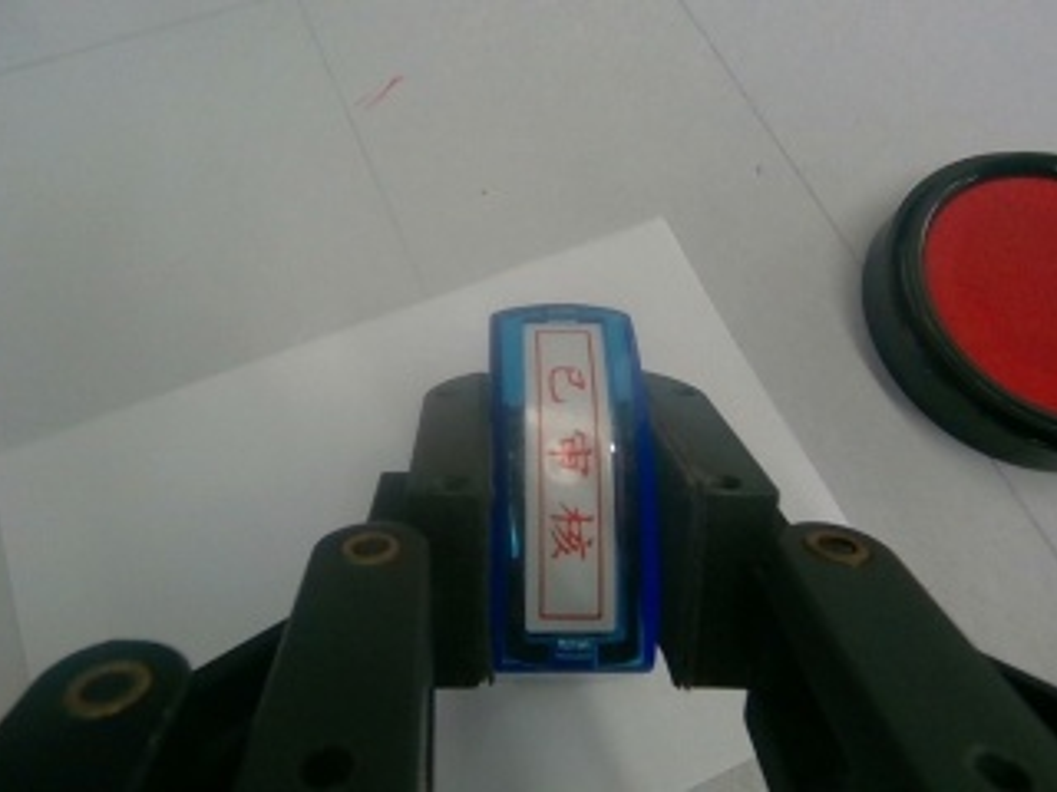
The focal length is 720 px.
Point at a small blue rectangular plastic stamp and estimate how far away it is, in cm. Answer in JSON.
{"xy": [576, 602], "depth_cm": 7.7}
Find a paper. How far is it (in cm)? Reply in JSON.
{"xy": [173, 503], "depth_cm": 13.7}
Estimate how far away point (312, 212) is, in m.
0.16
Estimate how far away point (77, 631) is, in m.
0.13
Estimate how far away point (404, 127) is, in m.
0.17
